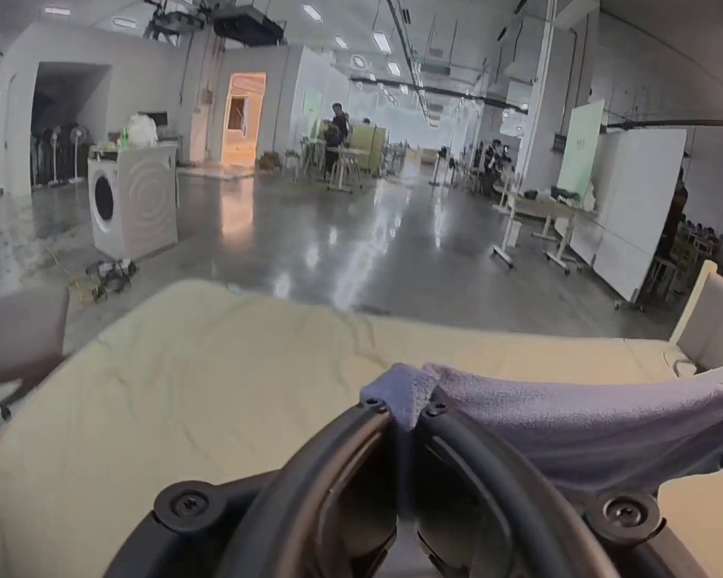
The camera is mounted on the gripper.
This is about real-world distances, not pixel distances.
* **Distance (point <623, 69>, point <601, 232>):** 4.93 metres
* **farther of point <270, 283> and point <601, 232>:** point <601, 232>
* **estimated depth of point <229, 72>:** 5.61 metres
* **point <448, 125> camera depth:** 5.86 metres
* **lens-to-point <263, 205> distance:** 3.89 metres
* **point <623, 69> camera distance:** 3.62 metres
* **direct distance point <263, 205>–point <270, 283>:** 2.23 metres
